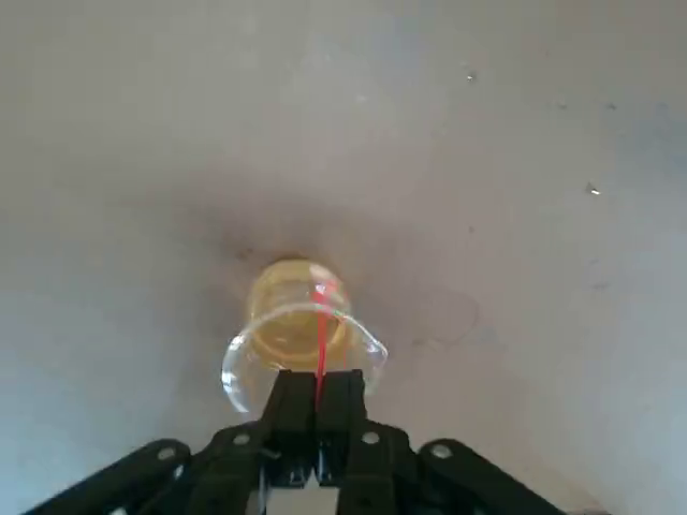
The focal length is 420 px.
3D dist the point at (647, 210) to the point at (159, 364) (centimetres) ... 38.1
measured depth of the point at (608, 50) (centimetres) ... 27.4
the point at (159, 364) depth (centimetres) ... 29.9
